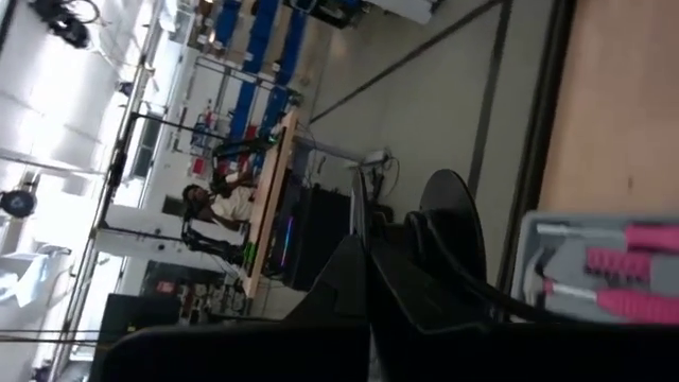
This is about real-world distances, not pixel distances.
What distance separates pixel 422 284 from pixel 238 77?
5.221 meters

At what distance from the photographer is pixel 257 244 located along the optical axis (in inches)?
90.02

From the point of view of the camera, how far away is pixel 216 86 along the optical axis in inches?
186.08

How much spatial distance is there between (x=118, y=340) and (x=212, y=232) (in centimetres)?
122.4

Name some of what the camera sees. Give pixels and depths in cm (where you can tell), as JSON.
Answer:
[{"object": "cord", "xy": [438, 243]}, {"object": "tool case", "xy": [605, 270], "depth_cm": 30.1}]

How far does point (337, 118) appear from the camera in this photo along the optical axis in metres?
3.899

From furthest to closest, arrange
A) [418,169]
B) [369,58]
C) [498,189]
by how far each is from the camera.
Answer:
[369,58], [418,169], [498,189]

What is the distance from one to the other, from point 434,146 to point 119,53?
455.0 centimetres

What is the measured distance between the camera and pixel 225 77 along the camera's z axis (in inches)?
187.69

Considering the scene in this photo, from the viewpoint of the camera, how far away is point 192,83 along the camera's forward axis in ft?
15.271

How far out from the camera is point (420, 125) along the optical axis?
7.332ft

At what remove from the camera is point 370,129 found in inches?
116.77

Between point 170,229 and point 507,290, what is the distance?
4155 mm

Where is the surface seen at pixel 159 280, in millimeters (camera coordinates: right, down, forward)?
(-2250, 1071, 4214)

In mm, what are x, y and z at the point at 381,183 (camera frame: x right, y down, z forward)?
(293, -81, 2544)

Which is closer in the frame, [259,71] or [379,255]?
[379,255]

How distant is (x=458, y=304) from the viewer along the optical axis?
6.5cm

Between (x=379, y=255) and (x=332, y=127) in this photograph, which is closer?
(x=379, y=255)
